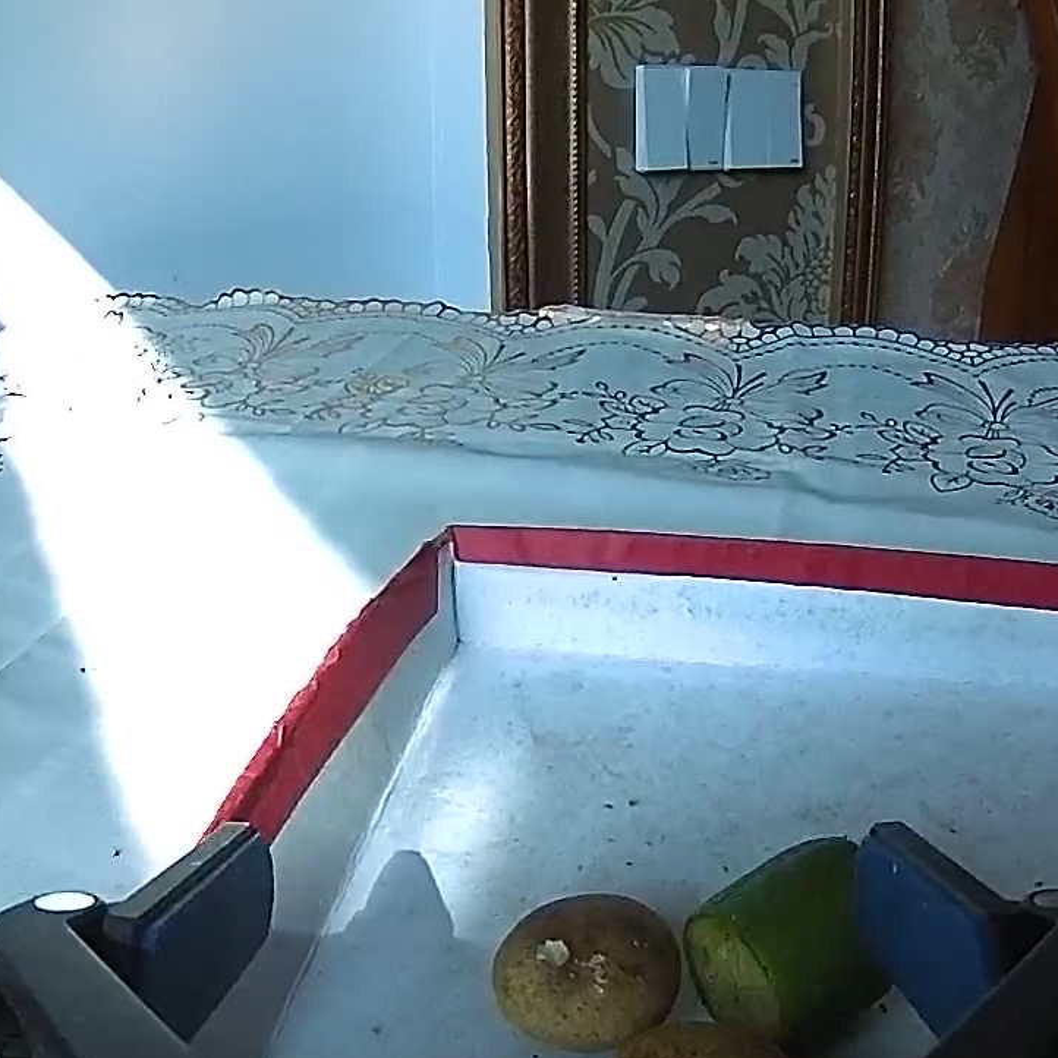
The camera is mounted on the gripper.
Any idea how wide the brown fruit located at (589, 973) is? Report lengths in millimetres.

31 mm

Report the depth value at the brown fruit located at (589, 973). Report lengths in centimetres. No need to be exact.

17 cm

